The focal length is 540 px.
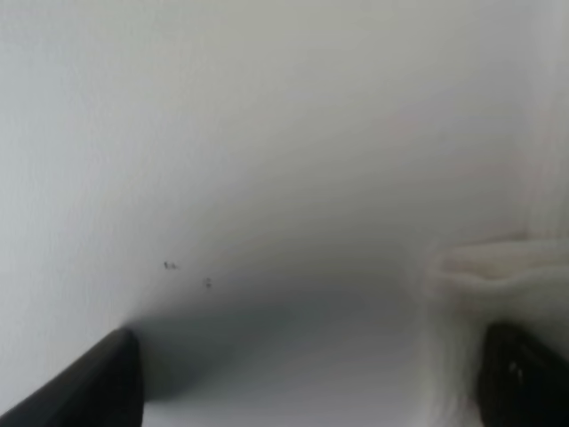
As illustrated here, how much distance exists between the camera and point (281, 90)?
0.363 feet

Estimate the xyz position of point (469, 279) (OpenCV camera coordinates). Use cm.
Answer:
(4.0, 1.5, 11.6)

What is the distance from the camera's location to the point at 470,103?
0.112m

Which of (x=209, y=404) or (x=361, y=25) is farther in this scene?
(x=209, y=404)

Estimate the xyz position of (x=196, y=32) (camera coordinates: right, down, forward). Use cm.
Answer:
(-1.7, -3.5, 10.7)

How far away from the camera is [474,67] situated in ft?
0.361

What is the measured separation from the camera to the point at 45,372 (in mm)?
126

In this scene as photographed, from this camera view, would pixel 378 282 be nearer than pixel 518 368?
No

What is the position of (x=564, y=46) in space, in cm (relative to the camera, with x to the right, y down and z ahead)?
(5.5, -3.2, 10.7)

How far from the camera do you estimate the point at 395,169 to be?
115 mm

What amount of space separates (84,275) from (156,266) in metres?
0.016

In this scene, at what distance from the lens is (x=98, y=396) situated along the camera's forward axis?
90 millimetres

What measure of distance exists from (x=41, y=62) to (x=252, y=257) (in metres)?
0.058

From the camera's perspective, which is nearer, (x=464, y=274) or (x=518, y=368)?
(x=518, y=368)

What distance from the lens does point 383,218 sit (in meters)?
0.118

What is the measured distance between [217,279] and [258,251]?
11mm

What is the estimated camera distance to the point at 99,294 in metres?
0.121

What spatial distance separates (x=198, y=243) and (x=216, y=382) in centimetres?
3.4

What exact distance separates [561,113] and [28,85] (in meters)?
0.107

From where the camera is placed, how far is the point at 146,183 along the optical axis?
11.5 cm

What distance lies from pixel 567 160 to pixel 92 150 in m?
0.097
